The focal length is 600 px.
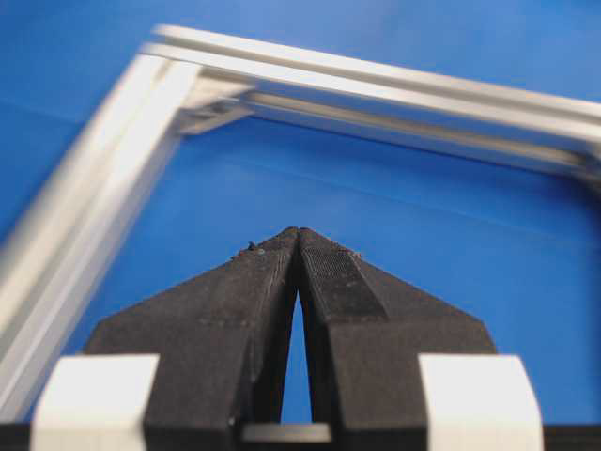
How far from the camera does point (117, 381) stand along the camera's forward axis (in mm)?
66

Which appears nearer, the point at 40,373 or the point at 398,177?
the point at 40,373

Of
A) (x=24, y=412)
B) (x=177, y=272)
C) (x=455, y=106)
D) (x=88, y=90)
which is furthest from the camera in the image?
(x=88, y=90)

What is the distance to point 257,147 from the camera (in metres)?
0.314

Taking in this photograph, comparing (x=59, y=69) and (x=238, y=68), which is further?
(x=59, y=69)

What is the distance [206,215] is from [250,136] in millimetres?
59

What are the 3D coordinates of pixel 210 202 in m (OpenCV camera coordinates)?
(-0.038, -0.009, 0.288)

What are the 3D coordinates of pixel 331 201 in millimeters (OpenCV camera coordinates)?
(20, -10, 293)

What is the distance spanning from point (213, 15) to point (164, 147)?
13.7 cm

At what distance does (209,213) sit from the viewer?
0.930 ft

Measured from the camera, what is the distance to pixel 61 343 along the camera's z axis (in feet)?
0.772

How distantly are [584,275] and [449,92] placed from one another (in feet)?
0.363

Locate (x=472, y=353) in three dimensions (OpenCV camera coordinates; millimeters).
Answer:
(21, 15, 70)

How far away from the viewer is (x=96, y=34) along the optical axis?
37.1 centimetres

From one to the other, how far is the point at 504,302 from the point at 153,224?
162 millimetres

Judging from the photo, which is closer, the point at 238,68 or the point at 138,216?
the point at 138,216

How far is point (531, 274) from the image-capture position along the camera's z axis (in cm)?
27.1

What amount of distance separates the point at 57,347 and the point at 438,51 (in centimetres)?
28.4

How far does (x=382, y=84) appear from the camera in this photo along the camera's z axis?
31.1cm

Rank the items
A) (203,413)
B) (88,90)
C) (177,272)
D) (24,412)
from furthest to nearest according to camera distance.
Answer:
(88,90), (177,272), (24,412), (203,413)

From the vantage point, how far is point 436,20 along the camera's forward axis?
403 millimetres

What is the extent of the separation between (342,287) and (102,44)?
318mm

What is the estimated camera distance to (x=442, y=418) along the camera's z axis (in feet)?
0.202
